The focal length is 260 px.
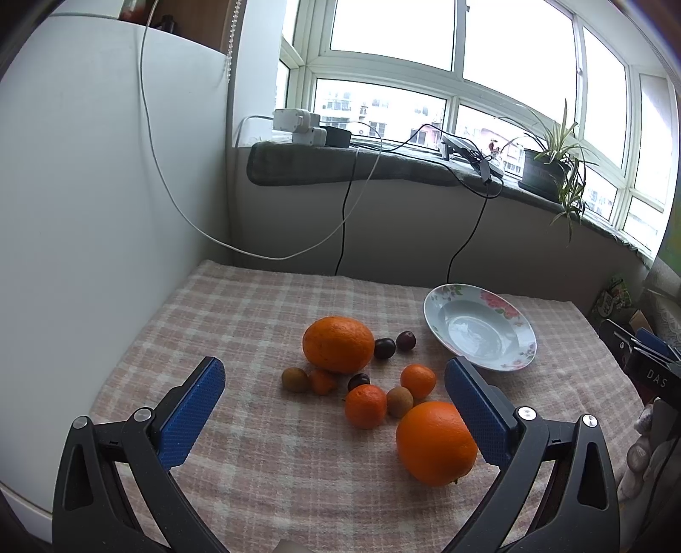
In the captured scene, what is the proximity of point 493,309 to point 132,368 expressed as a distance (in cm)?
50.7

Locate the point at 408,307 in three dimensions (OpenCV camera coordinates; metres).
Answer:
(0.110, 0.037, 0.382)

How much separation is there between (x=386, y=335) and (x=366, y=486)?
19.4 centimetres

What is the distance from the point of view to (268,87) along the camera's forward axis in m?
0.548

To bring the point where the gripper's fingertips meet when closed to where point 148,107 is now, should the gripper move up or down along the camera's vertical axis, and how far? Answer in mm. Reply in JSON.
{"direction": "up", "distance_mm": 248}

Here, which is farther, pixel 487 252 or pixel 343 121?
pixel 343 121

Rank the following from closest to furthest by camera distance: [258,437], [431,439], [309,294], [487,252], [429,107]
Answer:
[431,439], [258,437], [309,294], [487,252], [429,107]

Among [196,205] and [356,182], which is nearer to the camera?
[196,205]

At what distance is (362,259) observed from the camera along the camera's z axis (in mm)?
542

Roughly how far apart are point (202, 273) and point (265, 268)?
0.643 ft

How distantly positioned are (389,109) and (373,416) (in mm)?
1282

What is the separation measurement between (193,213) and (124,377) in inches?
11.16

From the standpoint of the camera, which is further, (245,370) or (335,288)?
(335,288)

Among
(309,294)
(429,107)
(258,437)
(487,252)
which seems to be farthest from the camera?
(429,107)

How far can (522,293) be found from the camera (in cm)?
57.5

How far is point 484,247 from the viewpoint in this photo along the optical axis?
51.8cm

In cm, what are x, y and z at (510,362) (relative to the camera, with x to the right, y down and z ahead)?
(21.9, 10.0, 26.5)

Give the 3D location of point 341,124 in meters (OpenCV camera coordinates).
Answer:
(0.030, -0.764, 1.097)

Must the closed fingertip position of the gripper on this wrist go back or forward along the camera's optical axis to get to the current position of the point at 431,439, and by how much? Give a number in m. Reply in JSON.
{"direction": "forward", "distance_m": 0.025}

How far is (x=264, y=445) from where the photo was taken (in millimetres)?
190

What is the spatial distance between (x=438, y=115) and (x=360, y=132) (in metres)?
0.407

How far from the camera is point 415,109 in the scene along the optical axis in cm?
101.6

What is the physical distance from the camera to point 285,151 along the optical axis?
0.454 m

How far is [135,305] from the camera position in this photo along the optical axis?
0.258 m

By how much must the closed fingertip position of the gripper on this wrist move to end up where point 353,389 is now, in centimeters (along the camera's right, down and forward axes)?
(1.8, 6.9, 11.1)

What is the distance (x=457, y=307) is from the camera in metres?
0.366

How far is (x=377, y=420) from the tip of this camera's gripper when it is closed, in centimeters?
11.6
